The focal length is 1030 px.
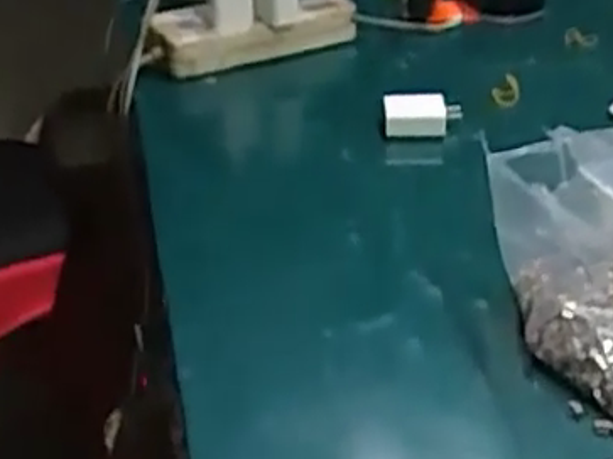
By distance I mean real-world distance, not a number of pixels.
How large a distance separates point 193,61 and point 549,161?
0.424 meters

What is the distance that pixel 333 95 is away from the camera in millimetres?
955

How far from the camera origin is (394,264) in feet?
2.204

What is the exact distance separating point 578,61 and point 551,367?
54.0cm

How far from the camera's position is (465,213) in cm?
69.5

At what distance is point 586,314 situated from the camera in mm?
556

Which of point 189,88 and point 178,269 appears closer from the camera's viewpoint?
point 178,269

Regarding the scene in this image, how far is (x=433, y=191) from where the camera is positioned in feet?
2.500

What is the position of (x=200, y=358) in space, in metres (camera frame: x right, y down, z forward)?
(-0.059, 0.073, 0.581)

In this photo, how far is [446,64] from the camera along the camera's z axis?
976 millimetres

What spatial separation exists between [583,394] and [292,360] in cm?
16.4

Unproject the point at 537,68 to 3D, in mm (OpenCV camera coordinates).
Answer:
(234, -163, 1024)

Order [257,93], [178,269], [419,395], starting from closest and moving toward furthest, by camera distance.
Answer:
[419,395], [178,269], [257,93]

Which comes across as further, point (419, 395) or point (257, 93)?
point (257, 93)

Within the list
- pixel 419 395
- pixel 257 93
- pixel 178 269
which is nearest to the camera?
pixel 419 395

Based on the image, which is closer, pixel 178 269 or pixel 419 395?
pixel 419 395

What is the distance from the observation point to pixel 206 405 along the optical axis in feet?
1.784

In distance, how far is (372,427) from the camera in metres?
0.537

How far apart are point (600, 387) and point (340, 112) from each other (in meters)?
0.434

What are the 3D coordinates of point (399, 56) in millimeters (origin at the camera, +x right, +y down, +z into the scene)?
(90, -167, 992)

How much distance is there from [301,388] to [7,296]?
0.671 meters

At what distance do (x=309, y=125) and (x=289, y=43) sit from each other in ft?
0.438

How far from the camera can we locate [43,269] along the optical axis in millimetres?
1162
